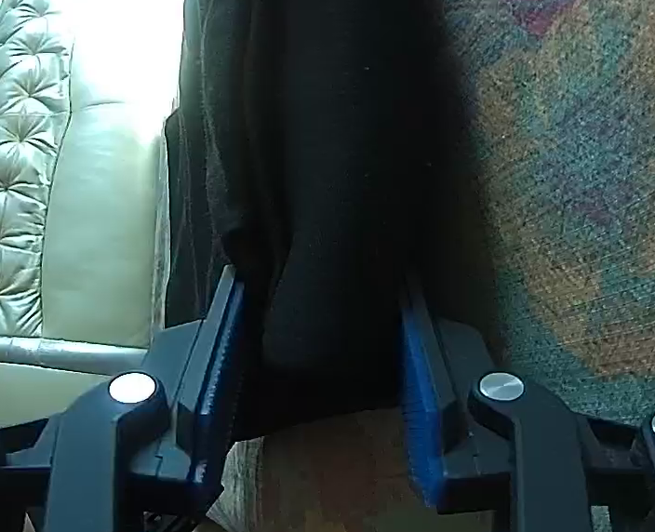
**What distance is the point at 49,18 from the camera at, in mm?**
Estimated at 1440 millimeters.

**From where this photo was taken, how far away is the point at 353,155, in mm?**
I'd say 110 millimeters.

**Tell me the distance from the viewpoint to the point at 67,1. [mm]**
The point at 67,1 sits about 1452 millimeters away.

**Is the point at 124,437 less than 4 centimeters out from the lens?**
no

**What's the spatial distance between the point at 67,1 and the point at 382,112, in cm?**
They're about 172 centimeters apart.

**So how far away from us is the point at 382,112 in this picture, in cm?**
11 centimeters or so.

